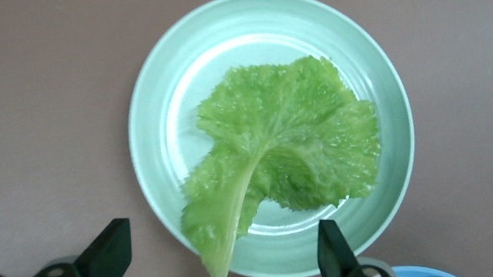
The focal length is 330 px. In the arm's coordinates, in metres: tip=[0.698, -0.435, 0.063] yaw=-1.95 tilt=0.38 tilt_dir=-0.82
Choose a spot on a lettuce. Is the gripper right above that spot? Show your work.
Lettuce: at (297, 145)
Spot straight below the gripper: (218, 233)
Error right in the picture ≈ 0.056 m
Error up in the picture ≈ 0.056 m
Picture right, in the arm's axes = (cos(yaw), sin(yaw)) = (cos(-1.95), sin(-1.95)) = (-0.370, -0.929)
Picture up, in the arm's axes = (-sin(yaw), cos(yaw)) = (0.929, -0.370)
Move = error right · picture right + error up · picture up = 0.056 · (-0.370, -0.929) + 0.056 · (0.929, -0.370) = (0.031, -0.073) m
Goal = tip + move = (0.698, -0.435) + (0.031, -0.073) = (0.729, -0.508) m
Length of the move = √(0.031² + (-0.073)²) = 0.079 m
Lined up (within 0.02 m)? 0.079 ≥ 0.02, so no
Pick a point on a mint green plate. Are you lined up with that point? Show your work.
Mint green plate: at (254, 27)
Spot straight below the gripper: (218, 233)
Error right in the picture ≈ 0.030 m
Error up in the picture ≈ 0.150 m
Picture right, in the arm's axes = (cos(yaw), sin(yaw)) = (cos(-1.95), sin(-1.95)) = (-0.370, -0.929)
Picture up, in the arm's axes = (-sin(yaw), cos(yaw)) = (0.929, -0.370)
Move = error right · picture right + error up · picture up = 0.030 · (-0.370, -0.929) + 0.150 · (0.929, -0.370) = (0.128, -0.083) m
Goal = tip + move = (0.698, -0.435) + (0.128, -0.083) = (0.826, -0.518) m
Length of the move = √(0.128² + (-0.083)²) = 0.153 m
Lined up (within 0.02 m)? 0.153 ≥ 0.02, so no
